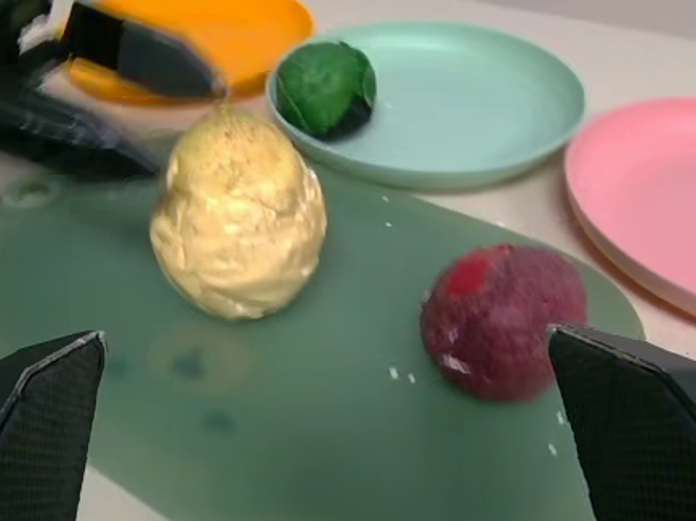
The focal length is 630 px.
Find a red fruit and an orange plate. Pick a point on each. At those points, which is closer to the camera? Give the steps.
Red fruit: at (491, 306), depth ≈ 21.9 cm
Orange plate: at (241, 26), depth ≈ 51.0 cm
Depths: 21.9 < 51.0
Closer: red fruit
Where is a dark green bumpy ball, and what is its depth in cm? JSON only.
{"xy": [327, 79], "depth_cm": 35.6}
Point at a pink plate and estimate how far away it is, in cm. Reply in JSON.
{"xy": [677, 181], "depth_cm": 33.3}
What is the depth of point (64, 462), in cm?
8.3
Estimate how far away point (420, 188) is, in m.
0.341
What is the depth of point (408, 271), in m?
0.296
